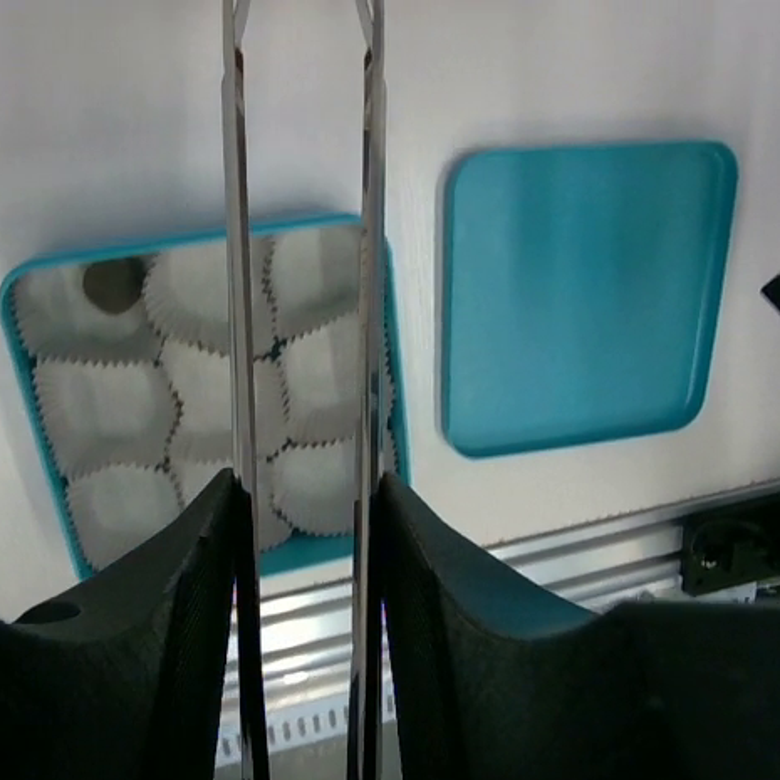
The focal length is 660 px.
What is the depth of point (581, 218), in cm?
39.1
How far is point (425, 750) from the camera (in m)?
0.09
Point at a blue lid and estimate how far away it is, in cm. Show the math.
Location: (587, 294)
Edge pixels: (586, 145), (586, 443)
Size in the image = 443 - 145 = 298 px
Real size ≈ 18.9 cm
Depth = focal length · real size / size in the image = 660 · 18.9 / 298 = 41.9 cm
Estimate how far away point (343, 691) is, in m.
0.47
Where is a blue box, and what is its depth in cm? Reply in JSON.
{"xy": [324, 551], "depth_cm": 38.3}
